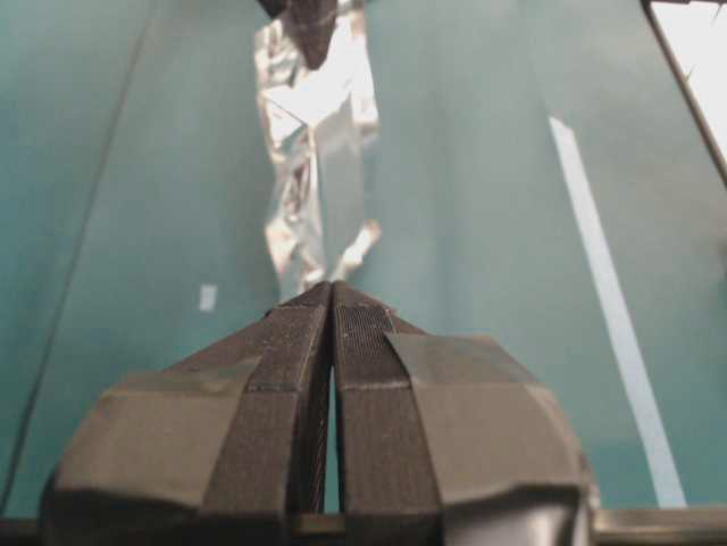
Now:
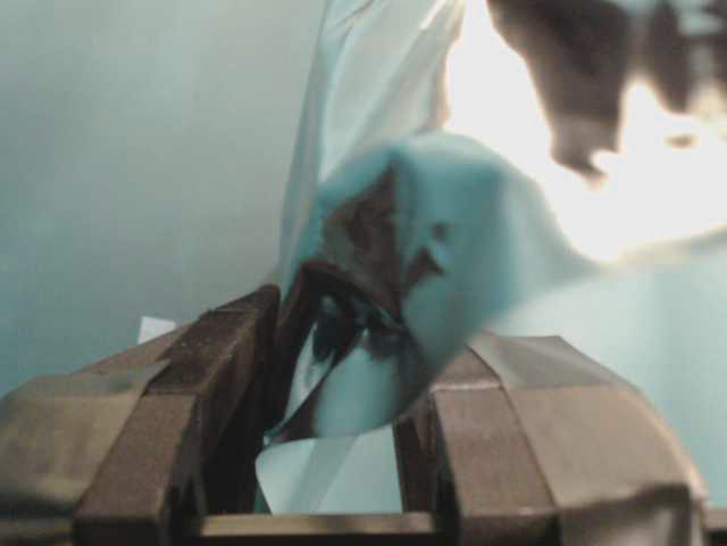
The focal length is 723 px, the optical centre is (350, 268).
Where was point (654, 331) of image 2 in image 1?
[431, 284]
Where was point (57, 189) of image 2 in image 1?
[182, 261]
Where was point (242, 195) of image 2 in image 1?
[255, 253]
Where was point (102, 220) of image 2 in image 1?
[202, 269]
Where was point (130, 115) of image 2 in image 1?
[204, 228]
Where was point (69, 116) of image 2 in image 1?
[180, 232]
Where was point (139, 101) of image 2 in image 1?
[206, 222]
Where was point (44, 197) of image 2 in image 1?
[178, 264]
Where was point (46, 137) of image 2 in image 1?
[172, 241]
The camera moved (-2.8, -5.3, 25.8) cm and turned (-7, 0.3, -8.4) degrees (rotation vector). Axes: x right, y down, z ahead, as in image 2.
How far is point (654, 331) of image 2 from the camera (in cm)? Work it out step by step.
Same point in image 1: (431, 284)
Lens distortion: small
Without the rotation = (431, 284) rotated by (7, -0.3, 8.4) degrees = (431, 207)
Parallax in x = 431 − 654 = -223 px
Pixels from centre = 431 − 350 = 81 px
Depth = (focal length × move right − pixels from centre × move ahead) / parallax = (723 × (-2.8) − 81 × 25.8) / (-223) = (-2024.4 − 2089.8) / (-223) = -4114.2 / (-223) = 18.4 cm
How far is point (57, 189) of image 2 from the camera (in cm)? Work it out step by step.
Same point in image 1: (182, 261)
Lens distortion: small
Without the rotation = (182, 261) rotated by (7, -0.3, 8.4) degrees = (186, 147)
Parallax in x = 186 − 57 = 129 px
Pixels from centre = 186 − 350 = -164 px
Depth = (focal length × move right − pixels from centre × move ahead) / parallax = (723 × (-2.8) − (-164) × 25.8) / 129 = (-2024.4 − (-4231.2)) / 129 = 2206.8 / 129 = 17.1 cm
